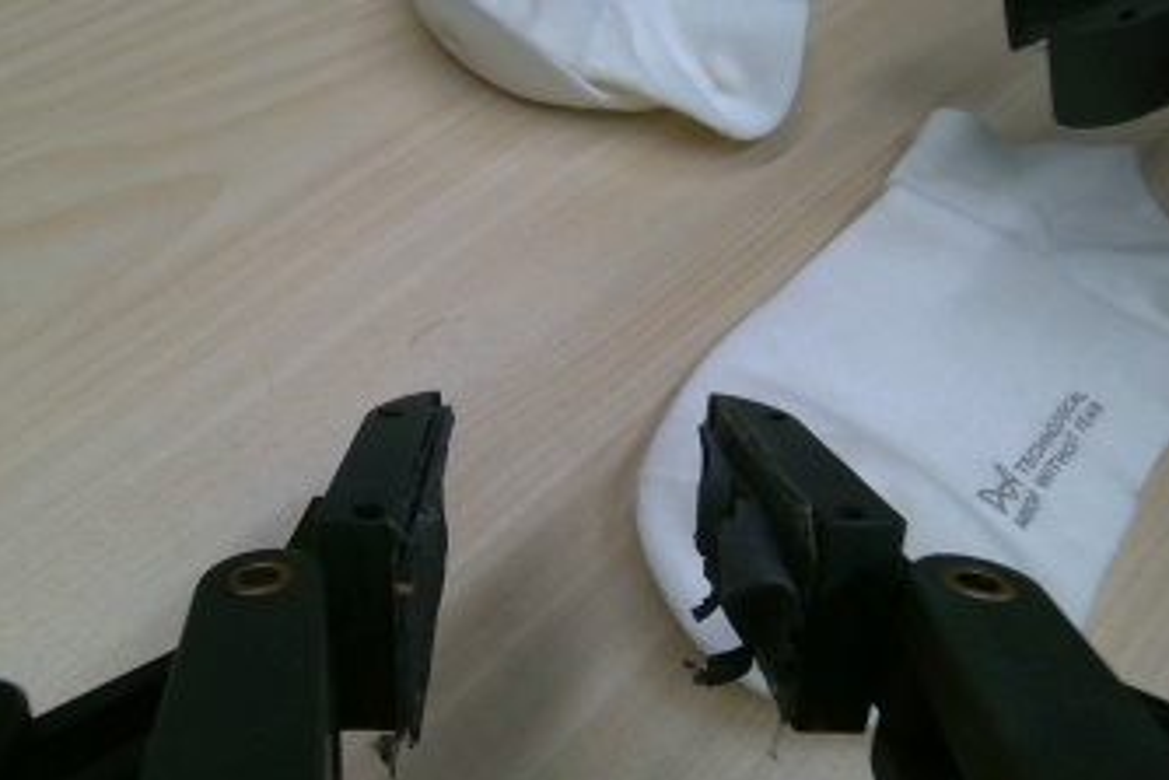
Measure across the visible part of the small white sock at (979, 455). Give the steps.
Actual span ≈ 8.2 cm
Endpoints: (788, 286), (1108, 569)
Span in the image = sqrt((1108 - 788)^2 + (569 - 286)^2) = 427 px
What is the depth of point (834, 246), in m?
0.17
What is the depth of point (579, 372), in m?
0.15
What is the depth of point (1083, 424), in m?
0.16
